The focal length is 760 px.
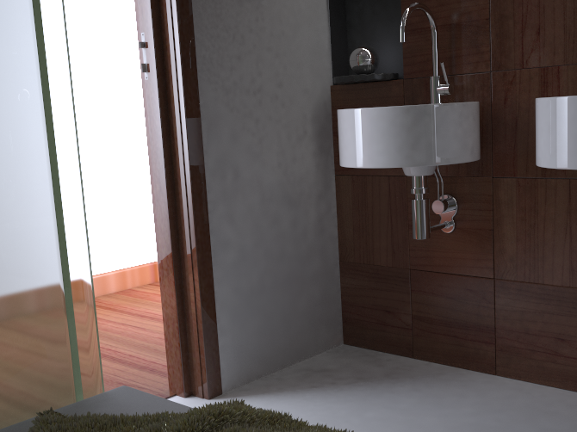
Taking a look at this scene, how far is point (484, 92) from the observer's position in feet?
7.57

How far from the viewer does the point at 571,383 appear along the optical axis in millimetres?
2237

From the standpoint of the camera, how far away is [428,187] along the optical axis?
2.49m

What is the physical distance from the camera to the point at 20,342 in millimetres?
1105

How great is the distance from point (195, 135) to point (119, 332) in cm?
123

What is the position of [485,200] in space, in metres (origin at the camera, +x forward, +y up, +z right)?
(2.35, 0.05, 0.61)

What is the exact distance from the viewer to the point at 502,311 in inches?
93.1

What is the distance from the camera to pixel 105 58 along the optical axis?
388cm

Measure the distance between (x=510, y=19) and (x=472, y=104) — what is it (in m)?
0.30

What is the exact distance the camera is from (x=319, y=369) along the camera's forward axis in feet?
8.47

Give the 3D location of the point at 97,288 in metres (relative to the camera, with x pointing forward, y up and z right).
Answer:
(3.87, -0.37, -0.96)

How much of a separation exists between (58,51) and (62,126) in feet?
0.36

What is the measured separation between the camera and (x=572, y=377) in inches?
87.9

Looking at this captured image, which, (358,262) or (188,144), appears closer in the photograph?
(188,144)

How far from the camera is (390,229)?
262cm

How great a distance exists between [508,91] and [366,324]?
980 millimetres

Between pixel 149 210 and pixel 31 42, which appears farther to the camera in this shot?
pixel 149 210

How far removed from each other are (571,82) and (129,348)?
1.86m

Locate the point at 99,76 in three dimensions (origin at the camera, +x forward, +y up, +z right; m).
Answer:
(3.86, 0.70, -0.94)

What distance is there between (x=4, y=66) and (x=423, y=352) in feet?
6.14

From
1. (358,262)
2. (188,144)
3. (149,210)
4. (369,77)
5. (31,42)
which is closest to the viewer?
(31,42)

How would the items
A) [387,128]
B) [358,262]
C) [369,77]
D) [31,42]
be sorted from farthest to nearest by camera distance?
[358,262] > [369,77] > [387,128] > [31,42]

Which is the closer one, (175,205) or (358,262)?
(175,205)
